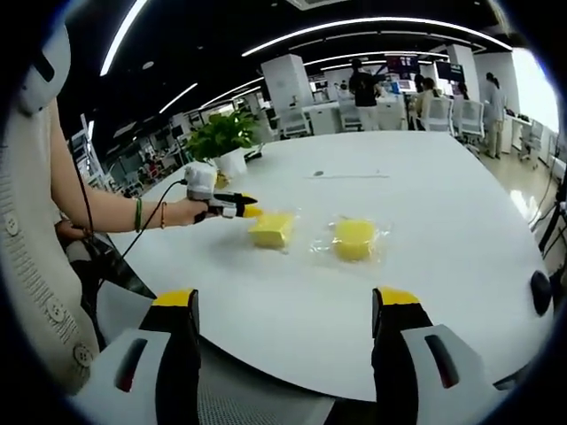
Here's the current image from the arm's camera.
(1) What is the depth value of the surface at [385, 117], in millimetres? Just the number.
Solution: 2456
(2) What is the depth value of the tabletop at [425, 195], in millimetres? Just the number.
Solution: 396
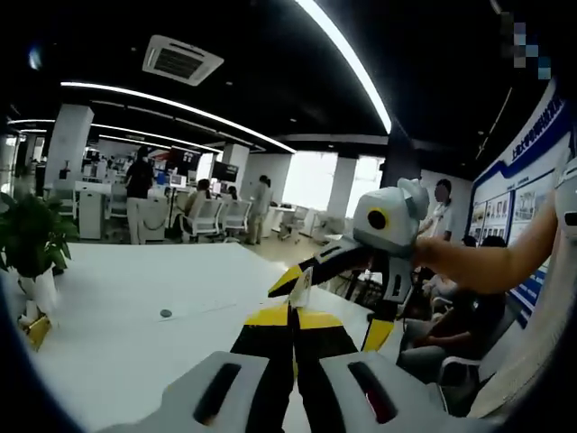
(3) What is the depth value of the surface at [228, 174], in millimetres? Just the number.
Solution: 3744
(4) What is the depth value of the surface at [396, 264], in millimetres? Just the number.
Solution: 185
